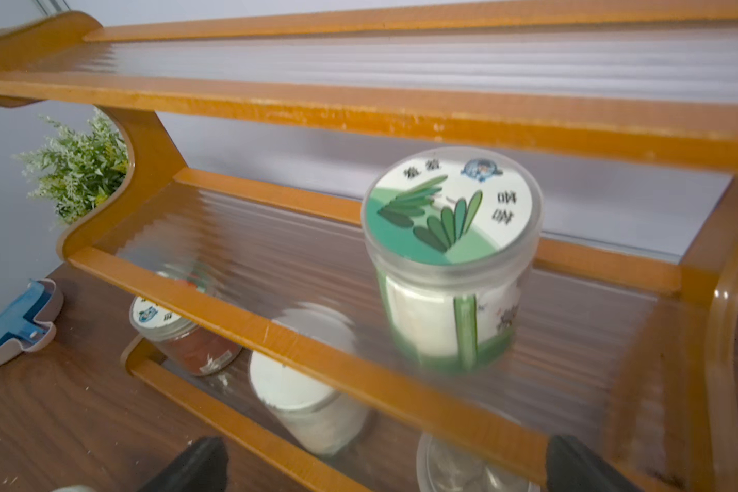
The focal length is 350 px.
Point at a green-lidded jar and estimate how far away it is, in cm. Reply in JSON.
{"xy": [454, 207], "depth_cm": 15.7}
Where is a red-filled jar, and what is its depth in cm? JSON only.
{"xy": [192, 346], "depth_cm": 35.3}
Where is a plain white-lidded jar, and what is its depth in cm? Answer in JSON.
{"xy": [323, 417], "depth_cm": 26.3}
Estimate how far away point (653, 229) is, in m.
0.383
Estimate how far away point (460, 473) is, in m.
0.234
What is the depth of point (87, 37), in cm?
27.6
